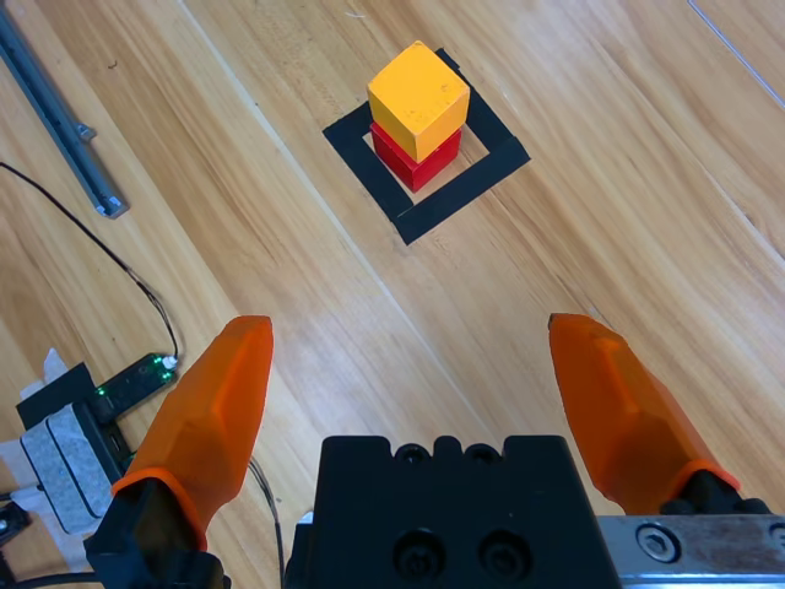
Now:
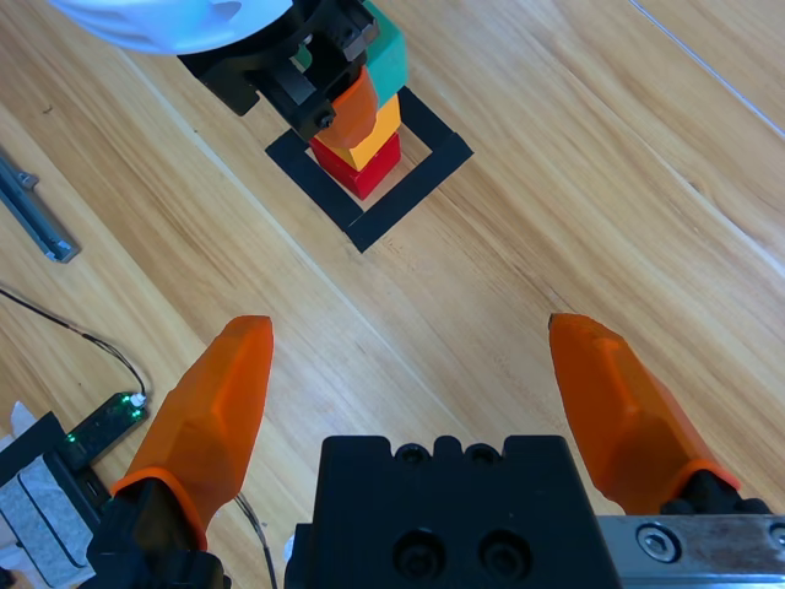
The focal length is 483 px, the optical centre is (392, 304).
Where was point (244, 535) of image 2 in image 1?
[258, 508]
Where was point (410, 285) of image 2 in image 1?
[451, 283]
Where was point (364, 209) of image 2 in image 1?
[415, 202]
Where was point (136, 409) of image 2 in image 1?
[167, 371]
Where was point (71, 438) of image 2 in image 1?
[101, 391]
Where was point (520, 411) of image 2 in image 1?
[546, 422]
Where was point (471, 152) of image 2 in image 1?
[528, 158]
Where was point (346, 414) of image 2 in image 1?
[372, 402]
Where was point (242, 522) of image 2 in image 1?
[257, 495]
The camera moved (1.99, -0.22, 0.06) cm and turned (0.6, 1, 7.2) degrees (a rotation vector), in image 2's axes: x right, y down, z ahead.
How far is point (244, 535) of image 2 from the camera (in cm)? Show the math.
Match in image 1: (258, 508)
Lens distortion: small
Corrected for the turn = (258, 508) rotated by (-0.6, -1, -7.2) degrees = (276, 531)
Parallax in x = 276 − 244 = 32 px
Pixels from centre = 276 − 392 = -116 px
Depth = (focal length × move right − pixels from centre × move ahead) / parallax = (483 × 1.99 − (-116) × 0.06) / 32 = (961.17 − (-6.96)) / 32 = 968.13 / 32 = 30.3 cm
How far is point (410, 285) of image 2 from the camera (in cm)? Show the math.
Match in image 1: (451, 283)
Lens distortion: small
Corrected for the turn = (451, 283) rotated by (-0.6, -1, -7.2) degrees = (440, 281)
Parallax in x = 440 − 410 = 30 px
Pixels from centre = 440 − 392 = 48 px
Depth = (focal length × move right − pixels from centre × move ahead) / parallax = (483 × 1.99 − 48 × 0.06) / 30 = (961.17 − 2.88) / 30 = 958.29 / 30 = 31.9 cm
